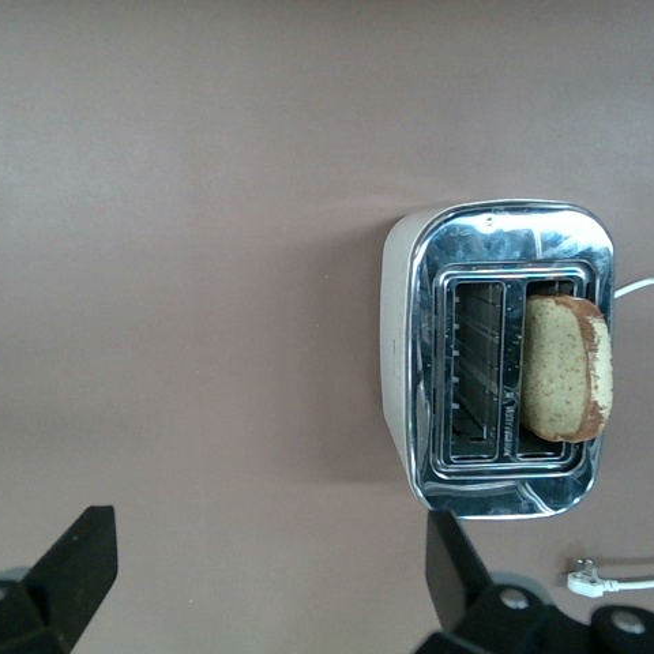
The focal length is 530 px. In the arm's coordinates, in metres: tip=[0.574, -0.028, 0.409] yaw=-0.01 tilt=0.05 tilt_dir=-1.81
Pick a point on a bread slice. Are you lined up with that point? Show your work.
Bread slice: pixel (567, 394)
Going straight down, the gripper lands at: (302, 322)
Offset right in the picture ≈ 0.189 m
Offset up in the picture ≈ -0.021 m
Picture right, in the arm's axes = (cos(yaw), sin(yaw)) = (cos(-0.01), sin(-0.01)) = (1.000, -0.010)
Picture up, in the arm's axes = (-sin(yaw), cos(yaw)) = (0.010, 1.000)
Move = offset right × picture right + offset up × picture up = 0.189 × (1.000, -0.010) + (-0.021) × (0.010, 1.000) = (0.189, -0.023) m
Target = tip + move = (0.574, -0.028) + (0.189, -0.023) = (0.763, -0.051) m
Distance to move = √(0.189² + (-0.023)²) = 0.190 m
Lined up (within 0.02 m)? 0.190 ≥ 0.02, so no
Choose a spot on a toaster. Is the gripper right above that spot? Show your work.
Toaster: pixel (463, 266)
Going straight down, the gripper lands at: (302, 322)
Offset right in the picture ≈ 0.120 m
Offset up in the picture ≈ 0.067 m
Picture right, in the arm's axes = (cos(yaw), sin(yaw)) = (cos(-0.01), sin(-0.01)) = (1.000, -0.010)
Picture up, in the arm's axes = (-sin(yaw), cos(yaw)) = (0.010, 1.000)
Move = offset right × picture right + offset up × picture up = 0.120 × (1.000, -0.010) + 0.067 × (0.010, 1.000) = (0.121, 0.066) m
Target = tip + move = (0.574, -0.028) + (0.121, 0.066) = (0.695, 0.038) m
Distance to move = √(0.121² + 0.066²) = 0.138 m
Lined up (within 0.02 m)? 0.138 ≥ 0.02, so no
